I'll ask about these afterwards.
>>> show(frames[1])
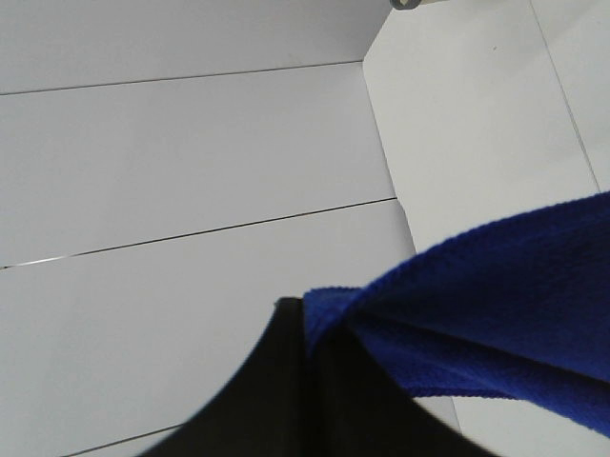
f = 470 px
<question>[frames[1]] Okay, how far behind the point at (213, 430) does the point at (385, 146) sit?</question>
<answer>45.0 inches</answer>
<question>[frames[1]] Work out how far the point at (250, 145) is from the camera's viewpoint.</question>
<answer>45.3 inches</answer>
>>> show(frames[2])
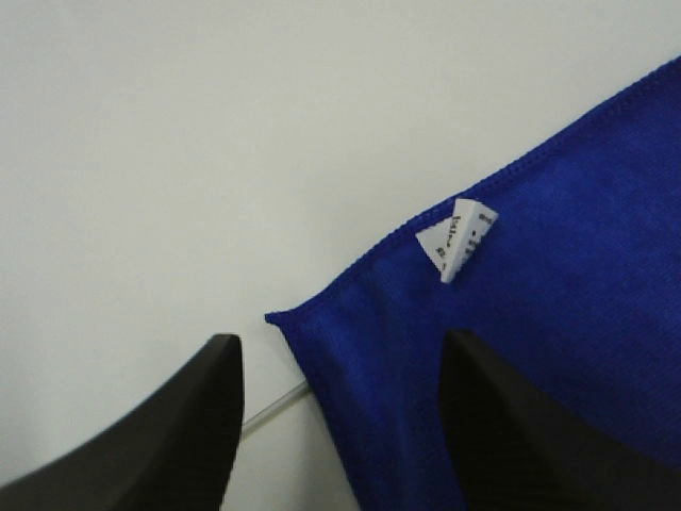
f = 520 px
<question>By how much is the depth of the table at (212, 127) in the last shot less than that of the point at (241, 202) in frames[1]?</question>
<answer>33.6 inches</answer>
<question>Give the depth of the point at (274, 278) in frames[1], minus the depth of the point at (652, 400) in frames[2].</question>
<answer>37.0 inches</answer>
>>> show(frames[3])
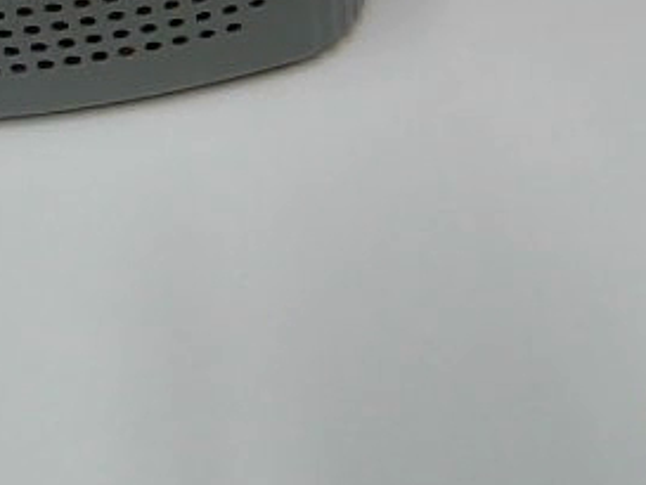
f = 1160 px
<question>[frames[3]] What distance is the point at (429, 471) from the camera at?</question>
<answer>14.8 inches</answer>
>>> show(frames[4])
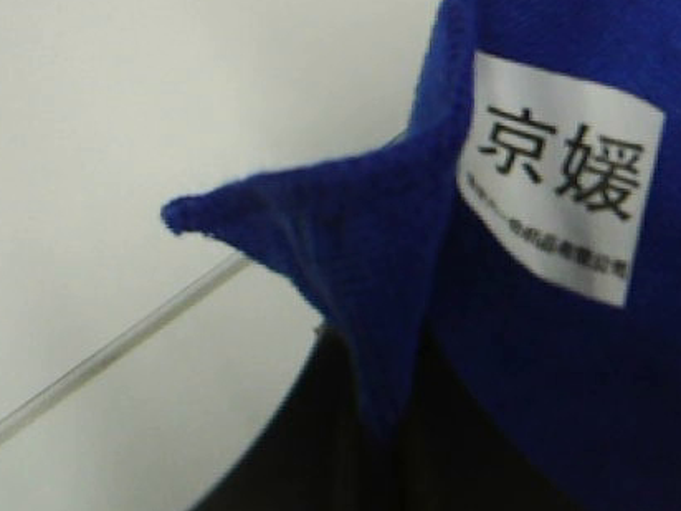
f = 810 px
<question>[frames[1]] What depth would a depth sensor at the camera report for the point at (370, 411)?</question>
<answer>2.7 inches</answer>
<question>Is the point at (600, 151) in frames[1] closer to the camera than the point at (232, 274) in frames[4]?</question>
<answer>no</answer>
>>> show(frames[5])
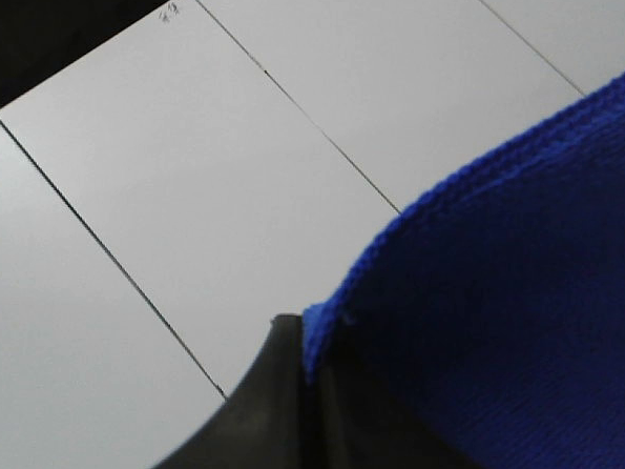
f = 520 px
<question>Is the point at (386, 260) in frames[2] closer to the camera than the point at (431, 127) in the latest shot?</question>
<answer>yes</answer>
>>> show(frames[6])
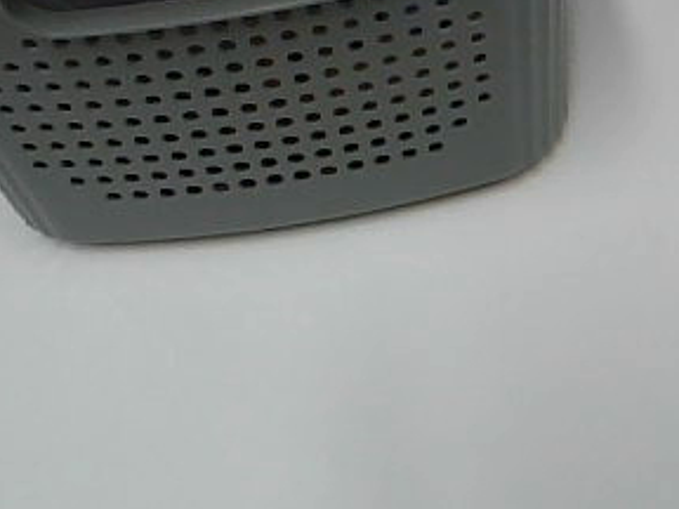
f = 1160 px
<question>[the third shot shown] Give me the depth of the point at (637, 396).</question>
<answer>15.2 inches</answer>
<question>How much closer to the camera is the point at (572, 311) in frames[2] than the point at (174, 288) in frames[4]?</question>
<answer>1.2 inches</answer>
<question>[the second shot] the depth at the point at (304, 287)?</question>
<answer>7.6 inches</answer>
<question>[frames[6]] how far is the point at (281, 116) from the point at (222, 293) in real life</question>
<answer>3.2 inches</answer>
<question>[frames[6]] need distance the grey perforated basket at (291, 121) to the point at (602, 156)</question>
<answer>5.2 inches</answer>
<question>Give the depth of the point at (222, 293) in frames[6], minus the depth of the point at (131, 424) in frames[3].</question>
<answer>2.6 inches</answer>
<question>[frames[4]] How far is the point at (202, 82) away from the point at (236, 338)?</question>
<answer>2.7 inches</answer>
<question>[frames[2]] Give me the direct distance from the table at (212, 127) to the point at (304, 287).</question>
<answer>4.3 inches</answer>
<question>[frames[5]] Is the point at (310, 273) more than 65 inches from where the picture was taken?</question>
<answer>no</answer>
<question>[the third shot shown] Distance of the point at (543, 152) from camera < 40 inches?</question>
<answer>yes</answer>
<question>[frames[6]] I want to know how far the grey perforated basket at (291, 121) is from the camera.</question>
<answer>16.0 inches</answer>
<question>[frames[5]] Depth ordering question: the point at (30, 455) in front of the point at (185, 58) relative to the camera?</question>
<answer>yes</answer>
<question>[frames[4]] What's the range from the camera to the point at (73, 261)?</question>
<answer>7.8 inches</answer>
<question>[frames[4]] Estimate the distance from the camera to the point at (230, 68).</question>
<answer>8.0 inches</answer>
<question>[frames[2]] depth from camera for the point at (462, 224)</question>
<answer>6.4 inches</answer>
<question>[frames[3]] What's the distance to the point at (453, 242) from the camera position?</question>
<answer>16.4 inches</answer>
